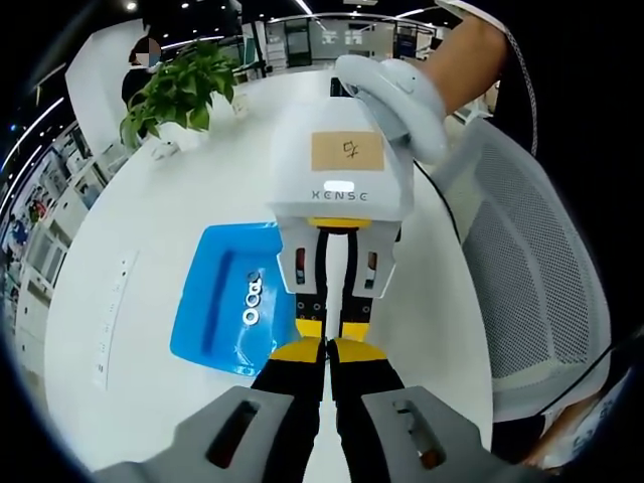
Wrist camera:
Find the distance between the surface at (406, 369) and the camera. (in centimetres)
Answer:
18.5 centimetres from the camera.
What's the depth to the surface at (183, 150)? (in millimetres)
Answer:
532 millimetres from the camera.
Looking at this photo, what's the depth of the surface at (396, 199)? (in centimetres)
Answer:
Roughly 7.1 centimetres from the viewpoint.
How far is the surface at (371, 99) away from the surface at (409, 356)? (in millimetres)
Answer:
roughly 230 millimetres
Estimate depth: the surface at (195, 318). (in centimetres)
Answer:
It's 20.1 centimetres away.
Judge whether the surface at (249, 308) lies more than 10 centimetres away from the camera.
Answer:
Yes.
